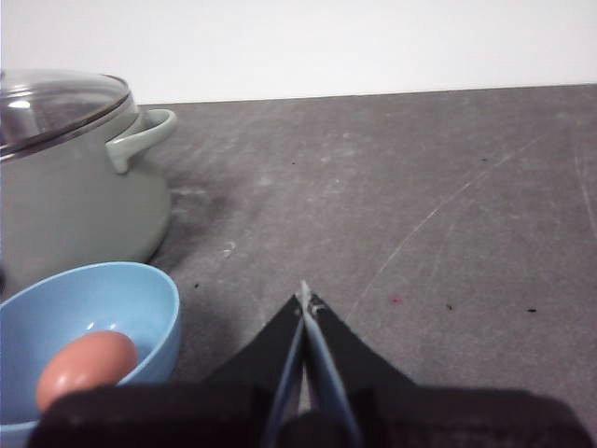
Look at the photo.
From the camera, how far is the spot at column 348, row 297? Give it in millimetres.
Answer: 319 mm
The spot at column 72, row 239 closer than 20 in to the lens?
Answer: yes
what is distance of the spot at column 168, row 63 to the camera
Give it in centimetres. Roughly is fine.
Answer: 80 cm
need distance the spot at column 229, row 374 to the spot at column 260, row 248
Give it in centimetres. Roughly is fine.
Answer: 31 cm
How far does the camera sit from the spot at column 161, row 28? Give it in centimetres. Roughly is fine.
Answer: 77 cm
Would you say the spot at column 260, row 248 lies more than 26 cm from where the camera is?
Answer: yes
